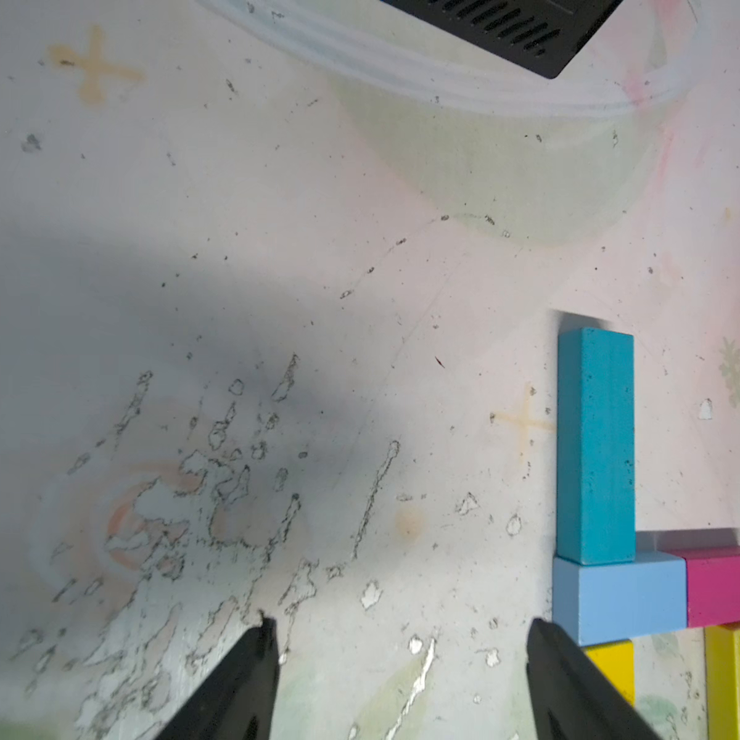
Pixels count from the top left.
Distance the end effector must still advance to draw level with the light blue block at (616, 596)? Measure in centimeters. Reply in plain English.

Along where the gripper points, the separation between its tips and the light blue block at (616, 596) is 4.9 cm.

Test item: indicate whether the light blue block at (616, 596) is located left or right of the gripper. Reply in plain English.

Horizontally, the light blue block at (616, 596) is offset from the gripper to the right.

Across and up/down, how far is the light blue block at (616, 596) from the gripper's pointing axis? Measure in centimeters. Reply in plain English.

To center the light blue block at (616, 596) on the tool axis, the gripper moves 8.3 cm to the right and 5.5 cm down.

